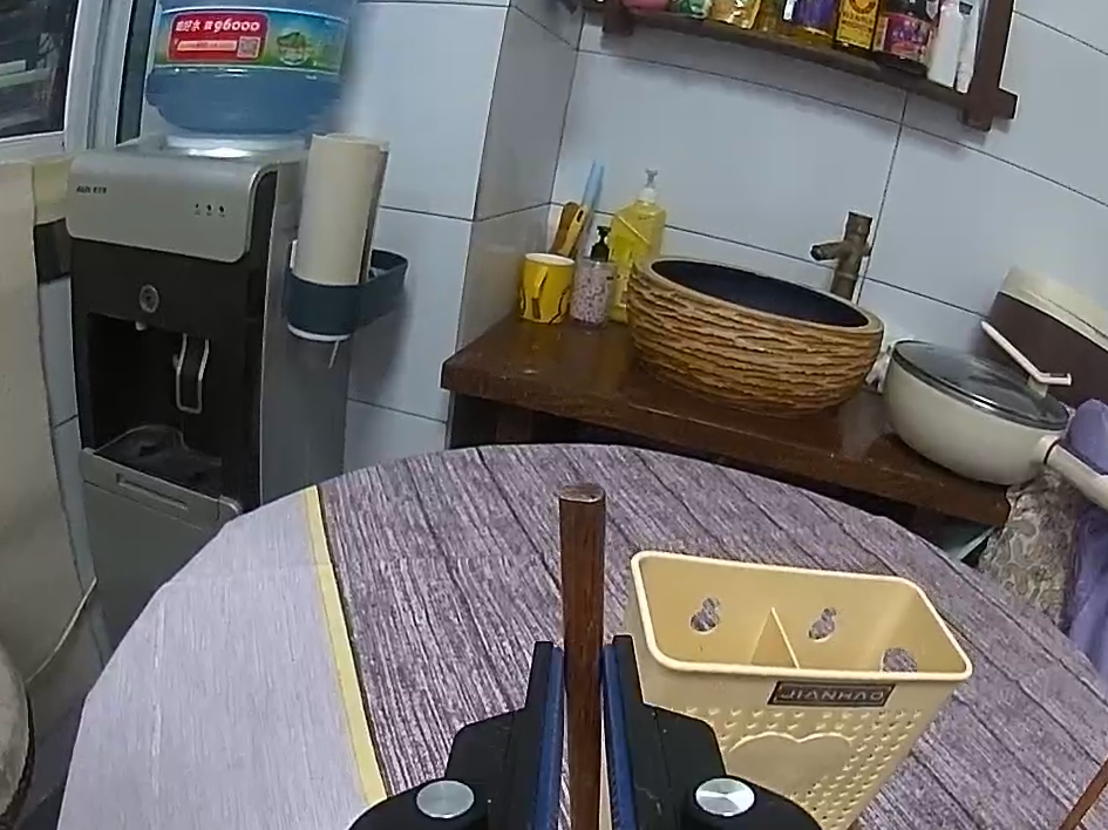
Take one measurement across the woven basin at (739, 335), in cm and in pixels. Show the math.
Physical span ~ 34.3 cm
Edges: (628, 305), (867, 373)
Span in the image = sqrt((867 - 628)**2 + (373 - 305)**2) = 248 px
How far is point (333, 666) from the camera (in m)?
0.41
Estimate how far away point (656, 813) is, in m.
0.08
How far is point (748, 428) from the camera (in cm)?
89.7
